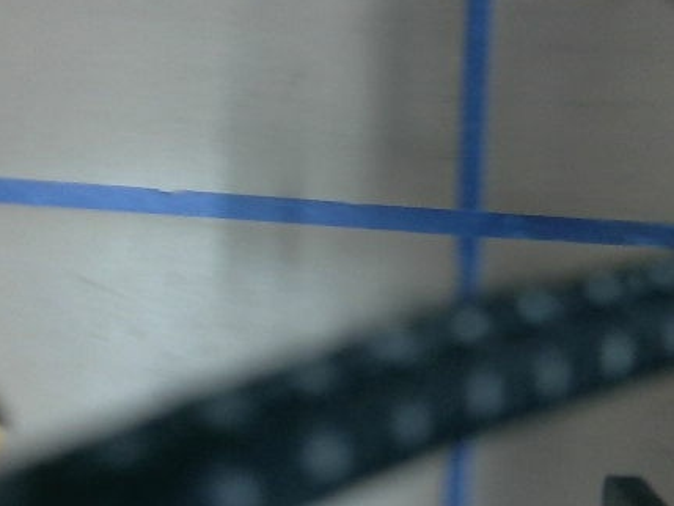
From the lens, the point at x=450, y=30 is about 11.1 inches away.
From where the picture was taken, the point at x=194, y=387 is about 11.8 inches away.
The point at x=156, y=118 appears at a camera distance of 11.1 inches.
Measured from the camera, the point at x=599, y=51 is 11.2 inches away.
